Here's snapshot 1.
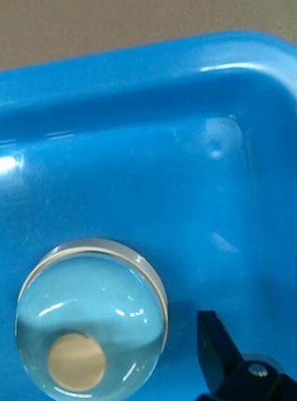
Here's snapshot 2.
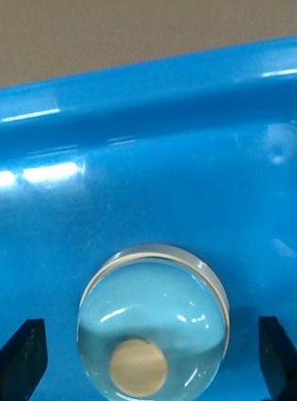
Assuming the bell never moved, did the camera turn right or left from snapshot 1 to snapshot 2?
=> Left
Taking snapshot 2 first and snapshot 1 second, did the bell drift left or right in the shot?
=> Left
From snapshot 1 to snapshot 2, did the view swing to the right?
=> No
